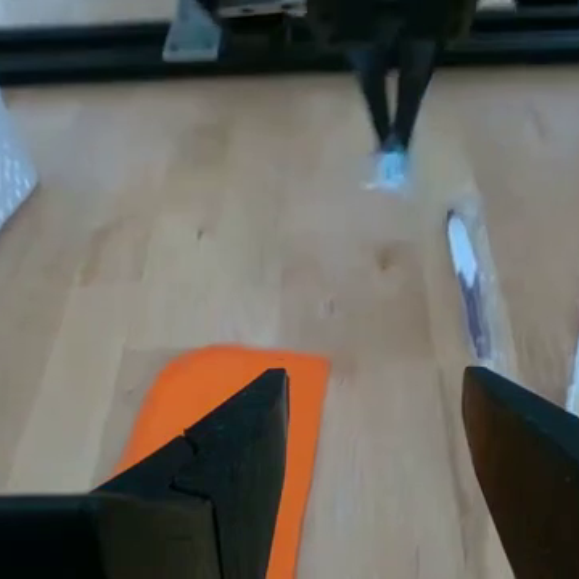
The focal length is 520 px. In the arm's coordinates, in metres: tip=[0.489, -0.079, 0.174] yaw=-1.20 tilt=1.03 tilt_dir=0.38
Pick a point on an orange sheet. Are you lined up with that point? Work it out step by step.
Orange sheet: at (187, 386)
Spot straight below the gripper: (353, 565)
Gap right in the image: about -0.091 m
Gap up in the image: about 0.092 m
Image right, in the arm's axes = (cos(yaw), sin(yaw)) = (cos(-1.20), sin(-1.20)) = (0.362, -0.932)
Image up, in the arm's axes = (-sin(yaw), cos(yaw)) = (0.932, 0.362)
Move = gap right * image right + gap up * image up = -0.091 * (0.362, -0.932) + 0.092 * (0.932, 0.362) = (0.053, 0.118) m
New position = tip + move = (0.489, -0.079) + (0.053, 0.118) = (0.542, 0.039) m
Distance to move = sqrt(0.053^2 + 0.118^2) = 0.129 m
Lined up (within 0.02 m)? 0.129 >= 0.02, so no
